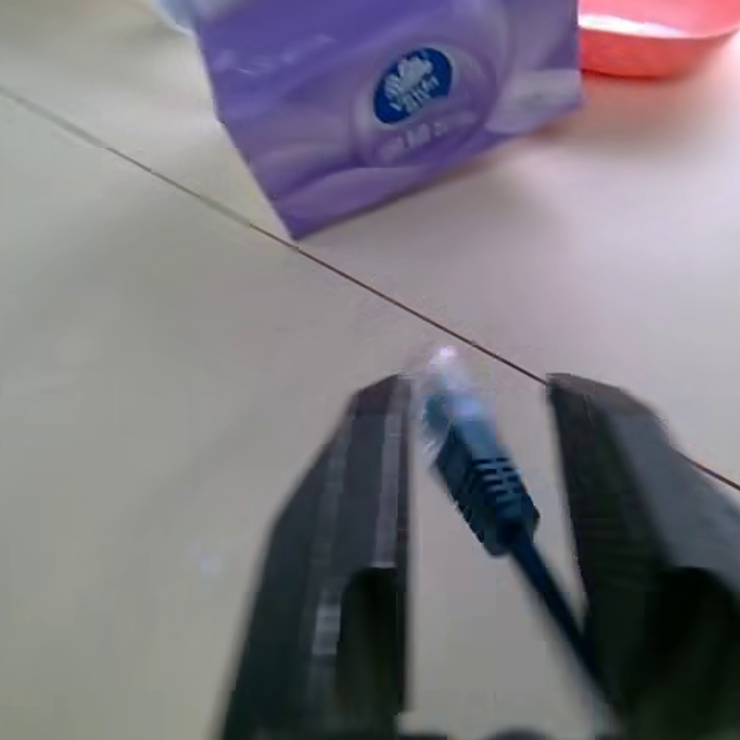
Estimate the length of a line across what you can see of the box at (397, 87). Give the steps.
Actual span: about 13.4 cm
Opposite edges: (227, 129), (576, 43)
Span in the image = sqrt((576 - 227)^2 + (129 - 43)^2) = 359 px
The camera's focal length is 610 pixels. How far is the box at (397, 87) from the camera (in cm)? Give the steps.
Depth = focal length * actual span / span in the image = 610 * 13.4 / 359 = 22.8 cm
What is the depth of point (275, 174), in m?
0.23
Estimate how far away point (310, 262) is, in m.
0.24
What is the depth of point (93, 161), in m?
0.30
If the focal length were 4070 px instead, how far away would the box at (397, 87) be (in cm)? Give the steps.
Depth = focal length * actual span / span in the image = 4070 * 13.4 / 359 = 151.9 cm
